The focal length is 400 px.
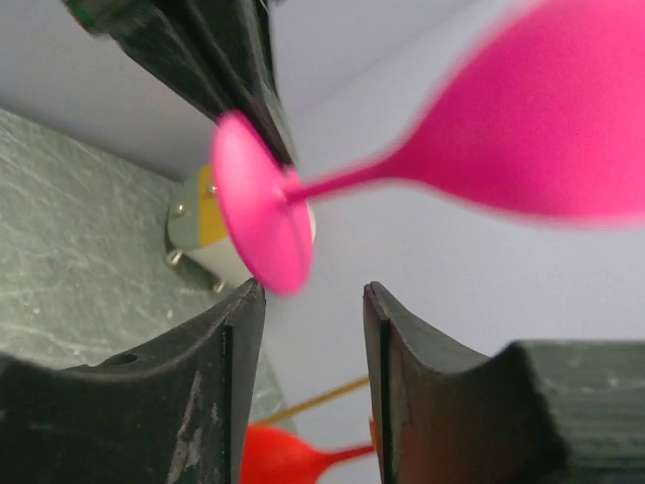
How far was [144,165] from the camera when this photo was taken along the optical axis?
2.820 feet

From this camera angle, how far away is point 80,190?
2.008 feet

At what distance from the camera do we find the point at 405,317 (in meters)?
0.103

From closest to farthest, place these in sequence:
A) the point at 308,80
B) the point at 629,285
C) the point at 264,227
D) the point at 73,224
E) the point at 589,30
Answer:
1. the point at 589,30
2. the point at 264,227
3. the point at 73,224
4. the point at 629,285
5. the point at 308,80

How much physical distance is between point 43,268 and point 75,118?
0.310 m

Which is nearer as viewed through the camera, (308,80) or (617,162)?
(617,162)

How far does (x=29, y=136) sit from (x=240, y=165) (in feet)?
1.984

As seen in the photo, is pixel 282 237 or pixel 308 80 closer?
pixel 282 237

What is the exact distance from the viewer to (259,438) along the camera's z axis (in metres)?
0.292

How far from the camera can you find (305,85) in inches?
33.51

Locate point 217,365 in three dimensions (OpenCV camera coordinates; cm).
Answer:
(-2.6, 2.9, 9.2)

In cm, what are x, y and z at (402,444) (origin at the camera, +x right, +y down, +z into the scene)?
(1.6, 4.5, 8.6)

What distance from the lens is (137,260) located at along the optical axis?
0.652 meters

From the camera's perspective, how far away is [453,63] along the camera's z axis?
33.16 inches

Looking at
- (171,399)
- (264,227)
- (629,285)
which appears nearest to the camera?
(171,399)

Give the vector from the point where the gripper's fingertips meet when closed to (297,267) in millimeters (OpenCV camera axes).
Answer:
(-10, -5, 12)

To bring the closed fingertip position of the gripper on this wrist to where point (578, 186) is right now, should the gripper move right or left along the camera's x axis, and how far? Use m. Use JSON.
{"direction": "right", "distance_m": 0.072}

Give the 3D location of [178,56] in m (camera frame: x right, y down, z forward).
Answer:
(-0.056, -0.067, 0.145)

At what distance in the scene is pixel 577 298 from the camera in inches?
27.65

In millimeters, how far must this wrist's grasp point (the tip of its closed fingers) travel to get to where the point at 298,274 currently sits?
15

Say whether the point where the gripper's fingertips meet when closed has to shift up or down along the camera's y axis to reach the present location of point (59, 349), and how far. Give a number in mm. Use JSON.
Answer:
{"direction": "down", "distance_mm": 112}

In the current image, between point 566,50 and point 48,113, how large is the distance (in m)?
0.757

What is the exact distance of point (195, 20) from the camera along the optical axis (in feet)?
0.463

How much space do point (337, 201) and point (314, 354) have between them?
33.7 centimetres

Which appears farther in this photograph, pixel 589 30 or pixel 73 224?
pixel 73 224

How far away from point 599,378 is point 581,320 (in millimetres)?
798

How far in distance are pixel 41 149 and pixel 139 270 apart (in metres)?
0.227
